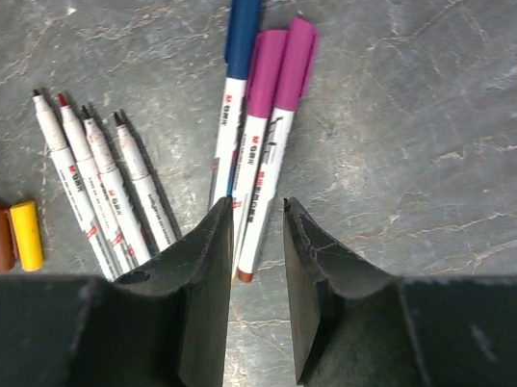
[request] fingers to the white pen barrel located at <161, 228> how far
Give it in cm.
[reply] Close to 8.5 centimetres.
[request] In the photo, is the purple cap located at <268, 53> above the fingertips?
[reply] Yes.
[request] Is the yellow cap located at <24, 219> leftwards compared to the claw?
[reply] yes
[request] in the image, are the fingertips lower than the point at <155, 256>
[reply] No.
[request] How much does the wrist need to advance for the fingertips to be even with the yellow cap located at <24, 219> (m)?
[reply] About 0.029 metres, forward only.
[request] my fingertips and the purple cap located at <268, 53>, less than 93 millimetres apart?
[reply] yes
